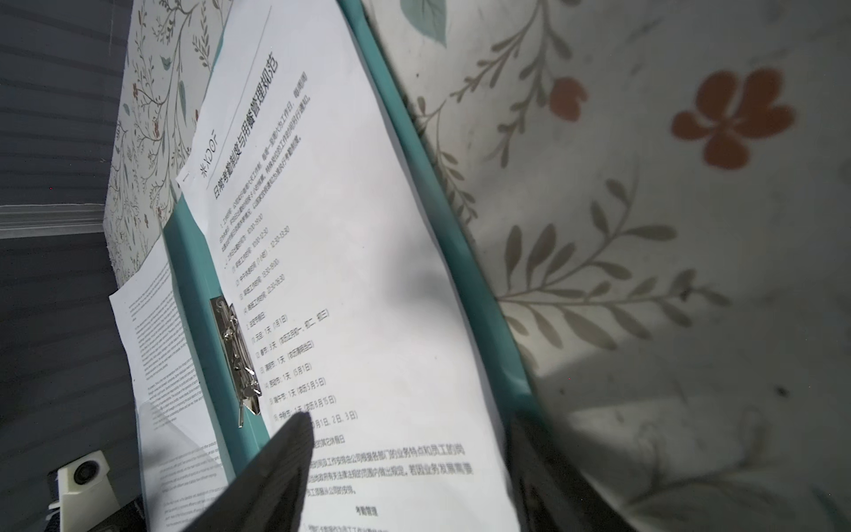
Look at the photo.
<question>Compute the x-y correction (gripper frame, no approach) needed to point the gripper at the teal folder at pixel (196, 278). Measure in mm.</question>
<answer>183 mm left, 43 mm down</answer>
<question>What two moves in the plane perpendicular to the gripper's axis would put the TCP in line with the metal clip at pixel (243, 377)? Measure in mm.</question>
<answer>119 mm left, 83 mm down</answer>
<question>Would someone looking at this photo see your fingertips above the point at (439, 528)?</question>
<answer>yes</answer>
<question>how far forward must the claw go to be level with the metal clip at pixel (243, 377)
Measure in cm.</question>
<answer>about 9.8 cm</answer>
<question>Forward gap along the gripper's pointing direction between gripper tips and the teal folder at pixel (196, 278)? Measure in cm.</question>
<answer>about 16.6 cm</answer>
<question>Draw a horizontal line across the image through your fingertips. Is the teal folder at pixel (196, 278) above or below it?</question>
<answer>above</answer>
